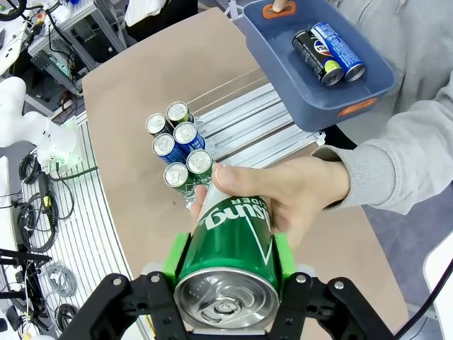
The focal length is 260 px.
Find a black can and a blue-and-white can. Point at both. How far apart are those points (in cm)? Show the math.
Black can: pixel (313, 51), depth ~ 40.8 cm
Blue-and-white can: pixel (189, 139), depth ~ 52.2 cm
Gap across the image ~ 28.1 cm
Depth gap = 52.2 - 40.8 = 11.4 cm
Total distance = sqrt(gap across the image**2 + depth gap**2) = sqrt(28.1**2 + 11.4**2) = 30.3 cm
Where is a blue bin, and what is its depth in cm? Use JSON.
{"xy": [316, 106], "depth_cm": 33.0}
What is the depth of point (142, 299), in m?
0.095
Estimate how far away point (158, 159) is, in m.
0.682
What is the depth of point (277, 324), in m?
0.076
